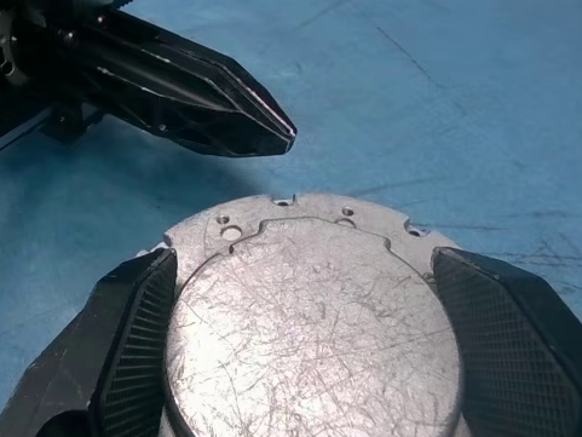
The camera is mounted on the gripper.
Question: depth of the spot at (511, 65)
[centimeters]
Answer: roughly 22.9cm

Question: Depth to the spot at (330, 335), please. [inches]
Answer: roughly 3.6in

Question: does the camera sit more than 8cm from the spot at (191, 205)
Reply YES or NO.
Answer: YES

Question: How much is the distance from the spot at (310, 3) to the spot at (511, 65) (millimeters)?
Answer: roughly 103mm

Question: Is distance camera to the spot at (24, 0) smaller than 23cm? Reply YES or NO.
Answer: YES

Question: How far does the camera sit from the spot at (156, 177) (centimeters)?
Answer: roughly 16.5cm

